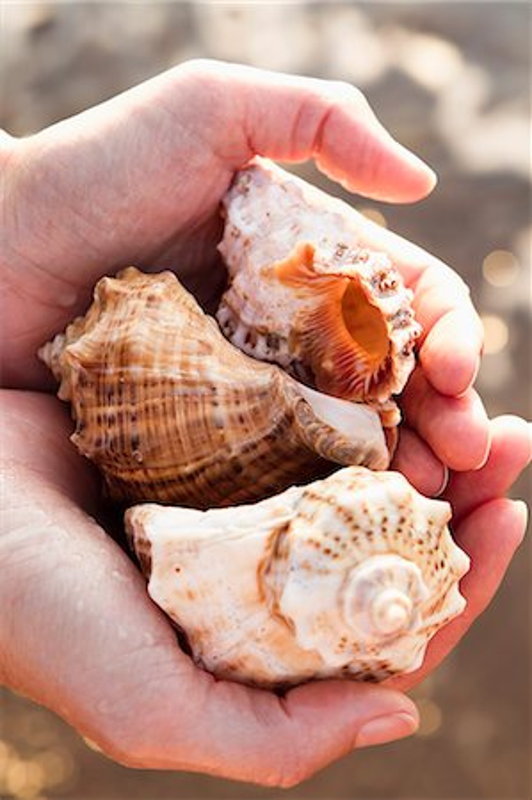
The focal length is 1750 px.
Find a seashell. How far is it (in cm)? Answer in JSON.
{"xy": [193, 404], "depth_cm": 46.3}
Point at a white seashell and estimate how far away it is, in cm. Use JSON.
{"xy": [305, 578], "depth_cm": 41.5}
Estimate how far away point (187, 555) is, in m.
0.433
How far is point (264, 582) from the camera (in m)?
0.425
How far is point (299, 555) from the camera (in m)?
0.417
